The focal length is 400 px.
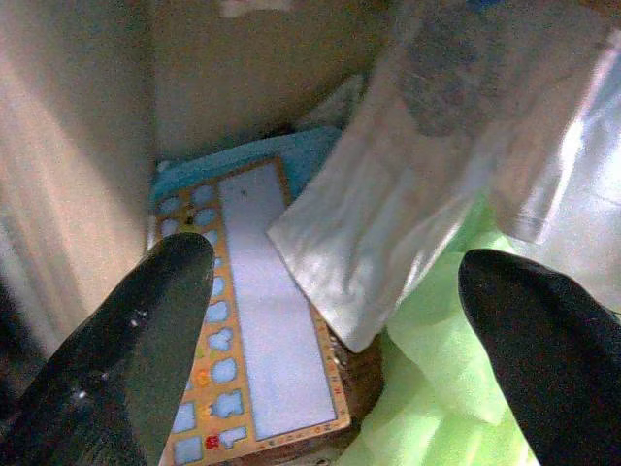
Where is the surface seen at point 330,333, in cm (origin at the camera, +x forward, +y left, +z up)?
(46.5, -2.0, -11.8)

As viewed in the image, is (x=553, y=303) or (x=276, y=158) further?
(x=276, y=158)

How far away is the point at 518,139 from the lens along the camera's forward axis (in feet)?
0.944

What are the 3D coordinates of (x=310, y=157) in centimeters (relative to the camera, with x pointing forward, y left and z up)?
(56.4, 0.4, 10.8)

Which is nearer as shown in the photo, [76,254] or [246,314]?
[76,254]

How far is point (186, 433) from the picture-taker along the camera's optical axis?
0.448 m

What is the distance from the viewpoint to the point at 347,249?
1.572 ft

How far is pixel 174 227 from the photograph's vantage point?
1.871 ft

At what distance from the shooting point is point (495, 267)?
0.088 meters

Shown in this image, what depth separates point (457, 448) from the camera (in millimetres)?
375

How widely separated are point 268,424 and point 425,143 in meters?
0.341

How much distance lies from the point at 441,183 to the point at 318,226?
0.578ft

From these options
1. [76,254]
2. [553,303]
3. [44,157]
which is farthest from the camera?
[76,254]

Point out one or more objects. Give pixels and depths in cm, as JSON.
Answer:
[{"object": "glossy crumpled plastic bag", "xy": [387, 224], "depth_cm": 44.0}]

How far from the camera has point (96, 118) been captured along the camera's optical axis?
32.6 centimetres

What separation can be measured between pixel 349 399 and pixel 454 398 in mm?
142

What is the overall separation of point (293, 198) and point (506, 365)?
47.3 cm

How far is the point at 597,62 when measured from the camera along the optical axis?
9.72 inches
